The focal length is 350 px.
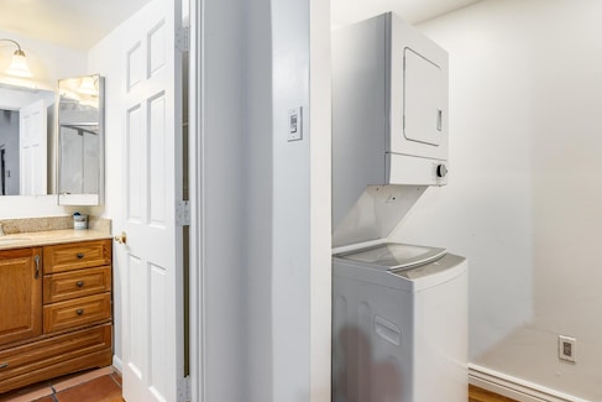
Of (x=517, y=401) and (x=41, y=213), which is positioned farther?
(x=41, y=213)

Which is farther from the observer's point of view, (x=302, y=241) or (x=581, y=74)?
(x=581, y=74)

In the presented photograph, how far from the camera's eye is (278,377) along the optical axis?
4.75 ft

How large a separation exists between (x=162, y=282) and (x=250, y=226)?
46cm

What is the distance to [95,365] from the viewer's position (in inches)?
97.4

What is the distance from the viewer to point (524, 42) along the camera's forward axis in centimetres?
197

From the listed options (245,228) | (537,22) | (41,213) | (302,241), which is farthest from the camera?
(41,213)

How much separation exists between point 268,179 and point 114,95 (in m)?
1.65

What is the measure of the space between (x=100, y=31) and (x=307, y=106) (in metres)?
2.14

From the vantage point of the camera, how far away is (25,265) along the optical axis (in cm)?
217

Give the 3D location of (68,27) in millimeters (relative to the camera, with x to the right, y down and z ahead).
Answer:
(-1654, -1236, 2490)

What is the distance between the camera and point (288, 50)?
54.0 inches

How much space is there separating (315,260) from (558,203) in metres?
1.48

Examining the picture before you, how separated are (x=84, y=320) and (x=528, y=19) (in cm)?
338

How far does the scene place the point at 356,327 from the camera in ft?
5.08

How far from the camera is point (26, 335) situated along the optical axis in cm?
220

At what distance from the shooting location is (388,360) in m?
1.42

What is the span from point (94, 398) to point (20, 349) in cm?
56

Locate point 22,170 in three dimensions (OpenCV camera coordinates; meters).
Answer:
(-2.08, -0.23, 2.65)

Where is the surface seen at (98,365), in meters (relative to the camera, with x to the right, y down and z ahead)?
(-1.41, 1.15, 2.49)

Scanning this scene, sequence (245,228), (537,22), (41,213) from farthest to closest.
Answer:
(41,213)
(537,22)
(245,228)

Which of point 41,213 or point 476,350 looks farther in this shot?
point 41,213

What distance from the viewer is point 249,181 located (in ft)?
5.14
